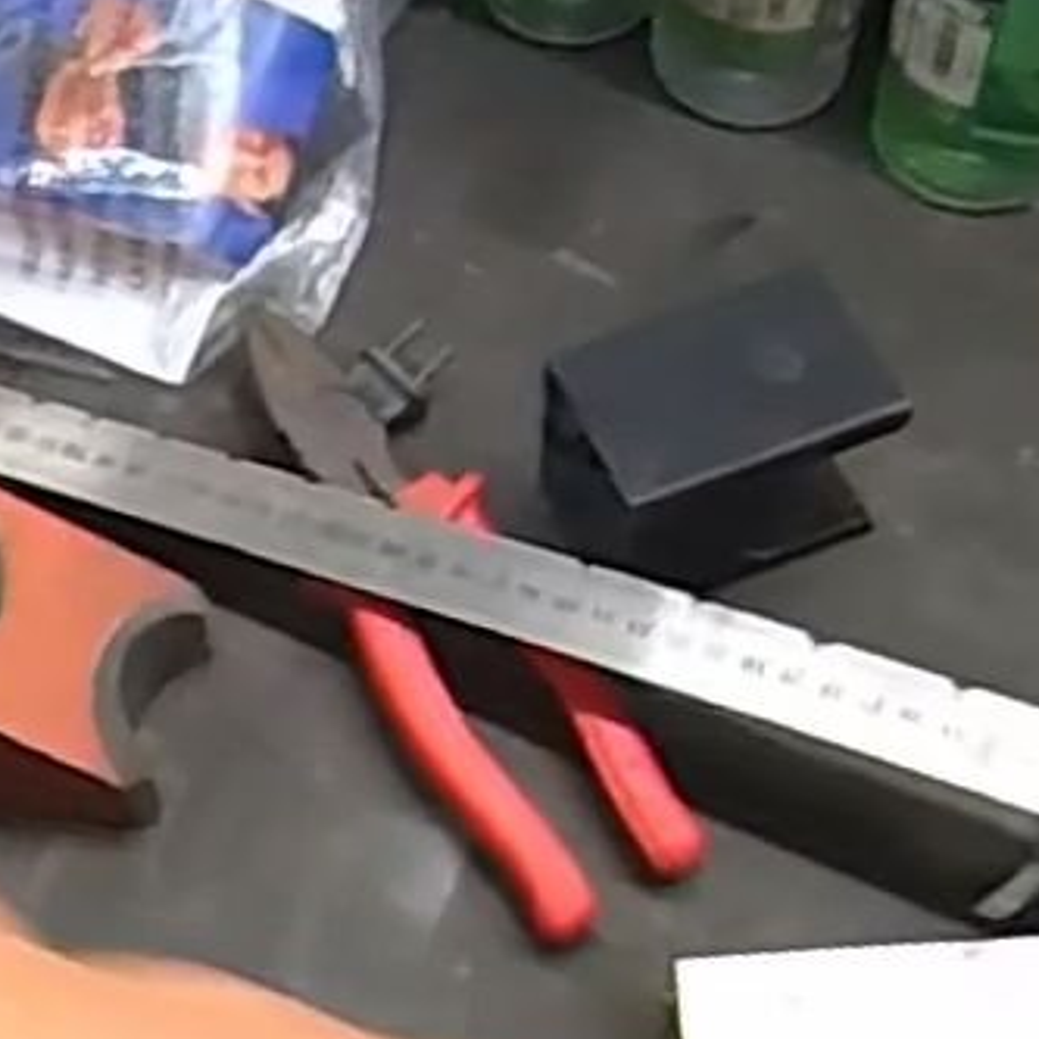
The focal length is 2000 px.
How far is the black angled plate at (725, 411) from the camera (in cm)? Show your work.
Endpoints: (549, 508), (896, 376)
Real size ≈ 9.8 cm
Size in the image = sqrt((896 - 549)^2 + (508 - 376)^2) = 371 px
Distance from the camera = focal length * real size / size in the image = 2000 * 9.8 / 371 = 52.8 cm
